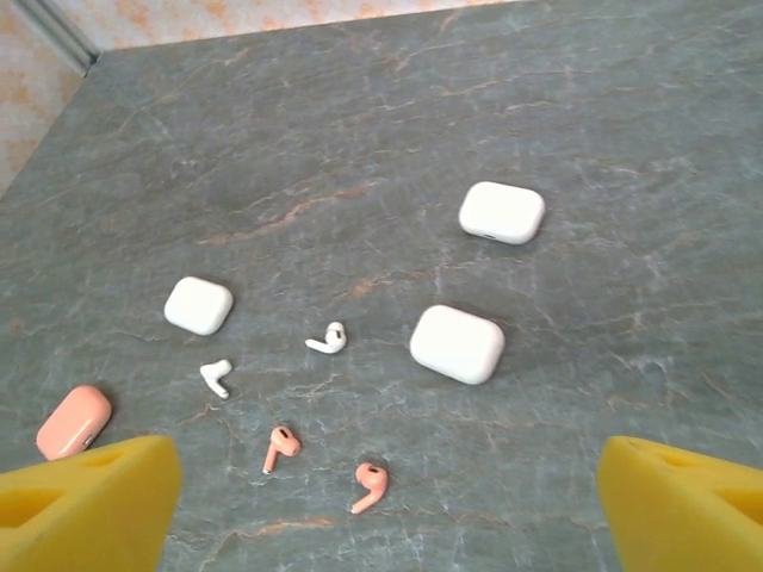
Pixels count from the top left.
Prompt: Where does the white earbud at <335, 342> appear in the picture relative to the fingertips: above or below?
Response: above

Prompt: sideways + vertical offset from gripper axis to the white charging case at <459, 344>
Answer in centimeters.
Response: right 4.8 cm, down 9.8 cm

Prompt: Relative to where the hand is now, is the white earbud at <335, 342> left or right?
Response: left

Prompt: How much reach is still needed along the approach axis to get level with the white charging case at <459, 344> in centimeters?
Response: 18.8 cm

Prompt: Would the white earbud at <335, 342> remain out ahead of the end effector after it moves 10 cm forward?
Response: yes

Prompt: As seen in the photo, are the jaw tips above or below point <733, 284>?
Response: below

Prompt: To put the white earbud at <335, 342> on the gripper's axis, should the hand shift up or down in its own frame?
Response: down

